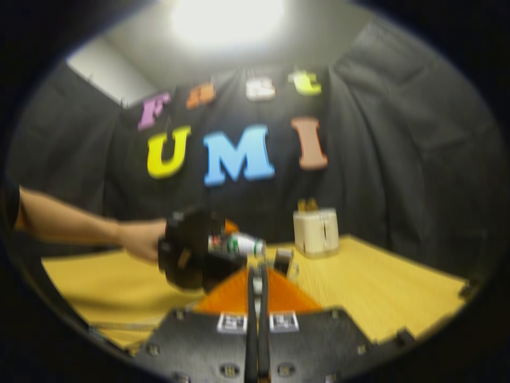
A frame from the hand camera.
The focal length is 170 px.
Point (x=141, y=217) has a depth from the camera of 822 mm.
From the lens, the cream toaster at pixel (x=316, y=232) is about 494 mm away.
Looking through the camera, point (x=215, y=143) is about 861 mm away.
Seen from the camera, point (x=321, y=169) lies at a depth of 771 mm.
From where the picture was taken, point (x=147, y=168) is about 868 mm away.
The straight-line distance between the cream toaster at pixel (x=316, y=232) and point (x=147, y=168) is 972 mm.
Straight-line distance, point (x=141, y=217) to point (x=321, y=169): 1035 mm.
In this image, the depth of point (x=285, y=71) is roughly 965 mm.
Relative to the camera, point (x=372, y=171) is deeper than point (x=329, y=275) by 336 mm.
